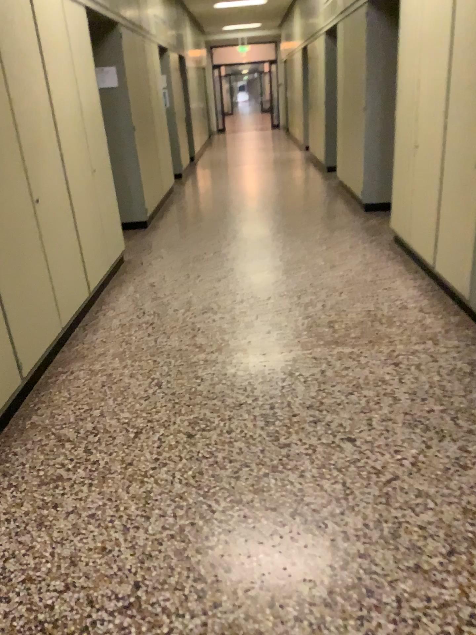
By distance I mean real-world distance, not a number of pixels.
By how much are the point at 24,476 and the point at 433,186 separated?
314 cm

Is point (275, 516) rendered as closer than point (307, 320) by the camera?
Yes

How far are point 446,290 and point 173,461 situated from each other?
95.5 inches

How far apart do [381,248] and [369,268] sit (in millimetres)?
540

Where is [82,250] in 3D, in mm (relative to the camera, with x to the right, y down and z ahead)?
(-1130, -437, 3777)

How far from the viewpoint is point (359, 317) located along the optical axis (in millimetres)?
3486

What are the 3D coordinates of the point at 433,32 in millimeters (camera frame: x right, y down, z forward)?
(1350, -1907, 3555)

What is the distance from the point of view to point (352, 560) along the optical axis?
5.69 feet

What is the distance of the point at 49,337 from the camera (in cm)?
307

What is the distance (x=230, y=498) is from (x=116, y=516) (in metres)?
0.44

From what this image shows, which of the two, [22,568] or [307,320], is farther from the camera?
[307,320]

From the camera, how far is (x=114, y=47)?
4863mm

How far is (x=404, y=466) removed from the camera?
2133 millimetres

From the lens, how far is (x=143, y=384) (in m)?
2.88

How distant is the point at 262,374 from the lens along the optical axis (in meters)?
2.90

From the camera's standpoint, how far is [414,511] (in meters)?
1.91

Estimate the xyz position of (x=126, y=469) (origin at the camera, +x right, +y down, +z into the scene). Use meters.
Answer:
(-0.48, 0.68, 2.24)

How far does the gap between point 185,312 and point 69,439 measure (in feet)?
5.04

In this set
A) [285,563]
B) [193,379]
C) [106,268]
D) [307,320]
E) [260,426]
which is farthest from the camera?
[106,268]

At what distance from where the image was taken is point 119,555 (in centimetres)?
183

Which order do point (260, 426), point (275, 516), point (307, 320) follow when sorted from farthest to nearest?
point (307, 320), point (260, 426), point (275, 516)

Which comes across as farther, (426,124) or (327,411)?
(426,124)

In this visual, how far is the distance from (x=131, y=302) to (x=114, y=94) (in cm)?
214
